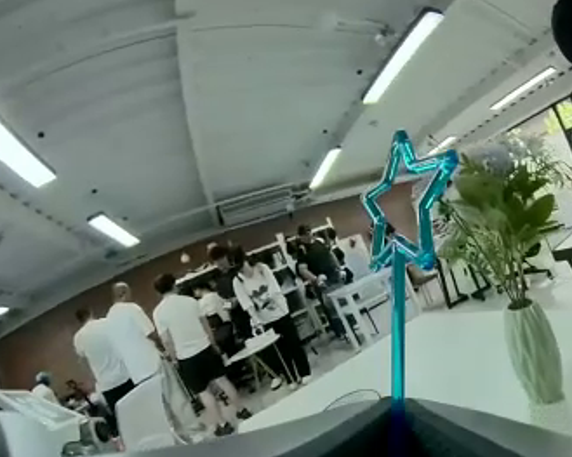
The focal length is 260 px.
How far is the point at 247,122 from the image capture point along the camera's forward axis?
3357mm

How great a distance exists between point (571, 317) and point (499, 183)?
0.352 m

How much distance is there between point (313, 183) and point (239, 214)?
1536 millimetres

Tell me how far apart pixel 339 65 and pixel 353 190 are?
2957 mm

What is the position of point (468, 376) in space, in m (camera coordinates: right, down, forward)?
(0.273, 0.238, 0.304)

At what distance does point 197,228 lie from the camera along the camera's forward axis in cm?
542.1

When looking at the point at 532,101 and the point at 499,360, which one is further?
the point at 532,101

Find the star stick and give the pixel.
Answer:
[393,343]

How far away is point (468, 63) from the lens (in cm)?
292.2

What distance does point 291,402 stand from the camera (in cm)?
57.6

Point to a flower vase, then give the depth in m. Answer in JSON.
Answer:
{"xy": [538, 350], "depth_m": 0.152}

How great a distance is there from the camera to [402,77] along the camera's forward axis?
3136 millimetres

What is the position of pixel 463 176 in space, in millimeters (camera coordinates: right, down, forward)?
(156, -54, 202)

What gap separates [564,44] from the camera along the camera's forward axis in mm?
294

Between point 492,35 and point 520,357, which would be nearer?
point 520,357

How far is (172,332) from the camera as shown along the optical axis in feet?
9.110

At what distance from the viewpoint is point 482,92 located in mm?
3404

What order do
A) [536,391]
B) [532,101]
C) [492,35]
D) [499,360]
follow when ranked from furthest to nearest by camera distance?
[532,101] > [492,35] > [499,360] > [536,391]

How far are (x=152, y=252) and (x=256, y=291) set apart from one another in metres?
3.194
